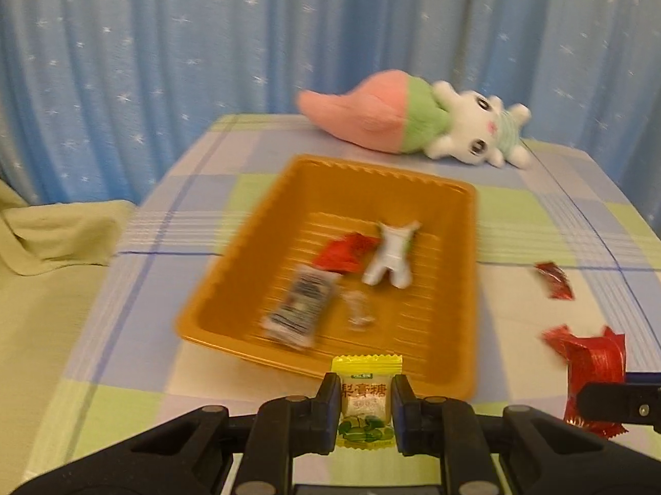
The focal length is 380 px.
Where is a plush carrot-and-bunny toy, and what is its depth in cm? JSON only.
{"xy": [393, 112], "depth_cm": 50.2}
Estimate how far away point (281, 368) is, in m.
0.241
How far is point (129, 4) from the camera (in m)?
0.507
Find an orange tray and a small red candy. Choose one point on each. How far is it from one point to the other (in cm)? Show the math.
Orange tray: pixel (322, 200), depth ≈ 44.4 cm
Small red candy: pixel (557, 281), depth ≈ 39.5 cm
Offset across the image ≈ 28.6 cm
Depth offset = 44.4 - 39.5 = 4.9 cm
Total distance = √(offset across the image² + depth offset²) = √(28.6² + 4.9²) = 29.0 cm
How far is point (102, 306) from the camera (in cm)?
33.4
